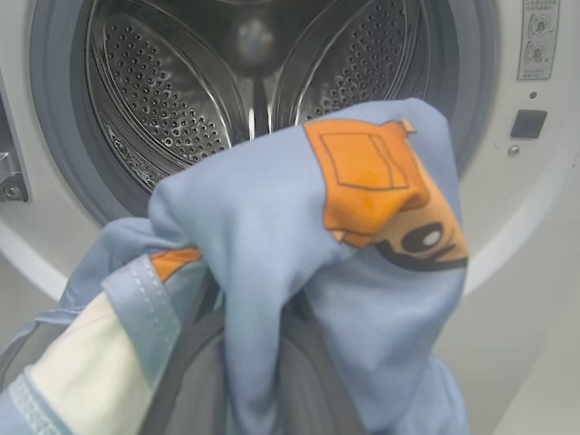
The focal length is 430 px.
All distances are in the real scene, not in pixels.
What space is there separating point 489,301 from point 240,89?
449mm

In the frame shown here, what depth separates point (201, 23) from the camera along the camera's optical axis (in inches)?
23.37

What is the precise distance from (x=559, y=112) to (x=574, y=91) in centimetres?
1.7

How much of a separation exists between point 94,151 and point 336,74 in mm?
432

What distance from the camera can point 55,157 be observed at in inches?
12.28

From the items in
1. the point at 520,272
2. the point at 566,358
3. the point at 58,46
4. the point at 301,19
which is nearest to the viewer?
the point at 58,46

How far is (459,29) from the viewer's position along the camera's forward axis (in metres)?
0.299

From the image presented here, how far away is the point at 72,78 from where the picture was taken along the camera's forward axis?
29.0 centimetres

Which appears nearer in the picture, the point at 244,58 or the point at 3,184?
the point at 3,184

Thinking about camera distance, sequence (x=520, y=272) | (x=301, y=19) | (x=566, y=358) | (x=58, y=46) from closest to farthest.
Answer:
(x=58, y=46)
(x=520, y=272)
(x=301, y=19)
(x=566, y=358)

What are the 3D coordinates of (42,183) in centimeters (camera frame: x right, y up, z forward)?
(-19.9, 2.8, 32.3)

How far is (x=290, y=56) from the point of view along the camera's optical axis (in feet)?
2.062

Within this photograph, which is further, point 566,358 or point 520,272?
point 566,358

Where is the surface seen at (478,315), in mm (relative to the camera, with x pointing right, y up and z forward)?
(174, -92, 420)

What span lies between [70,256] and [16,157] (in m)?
0.099

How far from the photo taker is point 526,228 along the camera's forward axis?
1.230 ft

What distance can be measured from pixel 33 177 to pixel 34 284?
98mm

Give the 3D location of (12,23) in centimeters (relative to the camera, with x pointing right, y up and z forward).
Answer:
(-18.6, 13.1, 26.3)

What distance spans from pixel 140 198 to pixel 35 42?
14.8cm

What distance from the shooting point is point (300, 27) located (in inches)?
23.82

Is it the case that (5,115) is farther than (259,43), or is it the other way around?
(259,43)

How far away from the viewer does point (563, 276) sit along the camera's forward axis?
0.398 m

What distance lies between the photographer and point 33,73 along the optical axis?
10.94 inches
